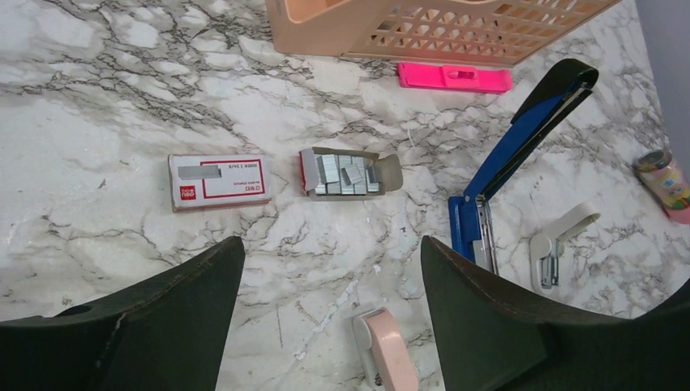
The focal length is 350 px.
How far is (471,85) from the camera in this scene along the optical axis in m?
0.40

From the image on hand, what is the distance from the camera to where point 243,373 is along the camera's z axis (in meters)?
0.25

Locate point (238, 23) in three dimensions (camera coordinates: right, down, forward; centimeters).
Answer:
(-9.4, -15.0, 29.7)

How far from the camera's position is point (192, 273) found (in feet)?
0.33

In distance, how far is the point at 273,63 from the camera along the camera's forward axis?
0.30m

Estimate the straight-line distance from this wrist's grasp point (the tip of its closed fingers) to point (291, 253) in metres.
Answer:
0.14

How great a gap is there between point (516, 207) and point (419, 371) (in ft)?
0.71

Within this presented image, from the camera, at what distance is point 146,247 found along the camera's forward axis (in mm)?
237

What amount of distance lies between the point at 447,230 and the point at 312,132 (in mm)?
166

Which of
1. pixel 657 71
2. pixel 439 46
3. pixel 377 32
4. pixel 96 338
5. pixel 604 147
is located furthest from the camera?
pixel 657 71

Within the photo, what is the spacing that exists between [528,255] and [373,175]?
220mm

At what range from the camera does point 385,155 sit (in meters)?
0.34

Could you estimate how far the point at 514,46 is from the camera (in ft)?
1.30

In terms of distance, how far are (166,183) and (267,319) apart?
123mm

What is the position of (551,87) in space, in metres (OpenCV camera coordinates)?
(0.157, -0.087, 0.271)

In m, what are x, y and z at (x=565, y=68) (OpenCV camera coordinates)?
(0.164, -0.098, 0.263)

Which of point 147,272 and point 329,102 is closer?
point 147,272

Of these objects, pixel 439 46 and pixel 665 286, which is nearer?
pixel 439 46

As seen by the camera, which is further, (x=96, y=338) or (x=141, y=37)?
(x=141, y=37)

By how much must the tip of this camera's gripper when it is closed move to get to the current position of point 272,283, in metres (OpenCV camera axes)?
(-0.050, 0.045, 0.120)

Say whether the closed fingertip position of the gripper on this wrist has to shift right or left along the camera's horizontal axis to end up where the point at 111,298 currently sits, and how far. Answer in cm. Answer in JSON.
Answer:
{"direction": "left", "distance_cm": 4.8}

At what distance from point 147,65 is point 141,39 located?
0.069ft

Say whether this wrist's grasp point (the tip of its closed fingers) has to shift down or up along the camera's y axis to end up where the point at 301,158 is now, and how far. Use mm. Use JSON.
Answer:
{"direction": "up", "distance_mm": 52}

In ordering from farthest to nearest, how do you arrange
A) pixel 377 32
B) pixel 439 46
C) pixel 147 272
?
pixel 439 46 > pixel 377 32 > pixel 147 272

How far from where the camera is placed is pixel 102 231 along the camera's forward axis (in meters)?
0.23

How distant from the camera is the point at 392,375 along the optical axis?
0.843 feet

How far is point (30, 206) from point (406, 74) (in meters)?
0.32
